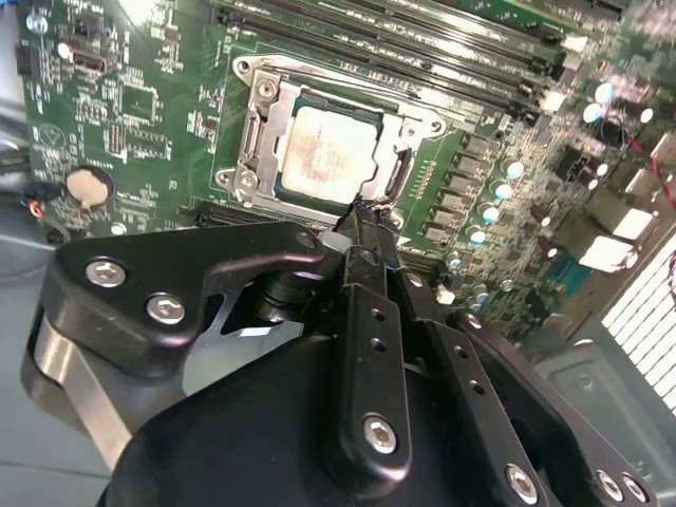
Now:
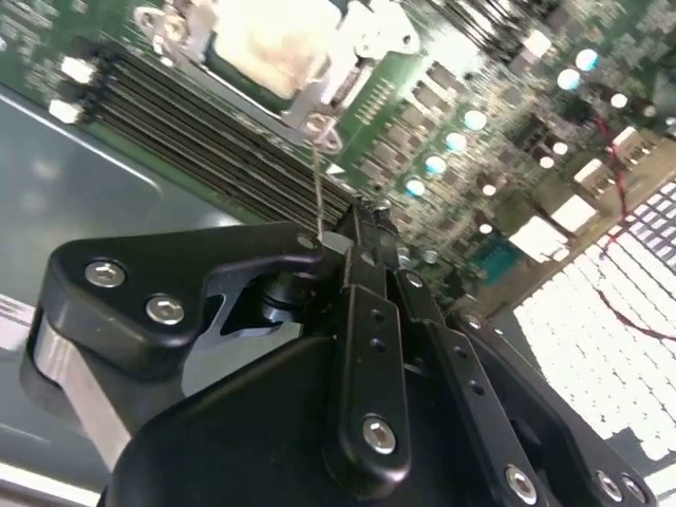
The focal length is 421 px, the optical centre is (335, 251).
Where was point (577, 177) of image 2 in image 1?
[627, 190]
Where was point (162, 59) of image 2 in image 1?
[242, 203]
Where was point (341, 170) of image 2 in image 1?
[408, 239]
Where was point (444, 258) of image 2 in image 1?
[520, 282]
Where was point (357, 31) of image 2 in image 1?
[393, 134]
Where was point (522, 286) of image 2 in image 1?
[603, 295]
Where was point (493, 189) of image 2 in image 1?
[549, 219]
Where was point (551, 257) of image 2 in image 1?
[622, 265]
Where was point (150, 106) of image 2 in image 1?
hidden
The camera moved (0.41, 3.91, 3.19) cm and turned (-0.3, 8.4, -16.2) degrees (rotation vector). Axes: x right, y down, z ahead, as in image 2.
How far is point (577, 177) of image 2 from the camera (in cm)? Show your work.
Match in image 1: (627, 190)
Lens distortion: small
Corrected for the turn = (627, 190) rotated by (0.3, -8.4, 16.2) degrees = (549, 262)
Disparity in y = 262 − 177 = 85 px
Pixels from centre = 262 − 251 = 11 px
Depth = (focal length × move down − pixels from centre × move ahead) / disparity = (421 × 3.91 − 11 × 3.19) / 85 = (1646.11 − 35.09) / 85 = 1611.02 / 85 = 19.0 cm
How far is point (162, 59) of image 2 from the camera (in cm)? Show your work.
Match in image 1: (242, 203)
Lens distortion: small
Corrected for the turn = (242, 203) rotated by (0.3, -8.4, 16.2) degrees = (194, 165)
Disparity in y = 165 − 59 = 106 px
Pixels from centre = 165 − 251 = -86 px
Depth = (focal length × move down − pixels from centre × move ahead) / disparity = (421 × 3.91 − (-86) × 3.19) / 106 = (1646.11 − (-274.34)) / 106 = 1920.45 / 106 = 18.1 cm
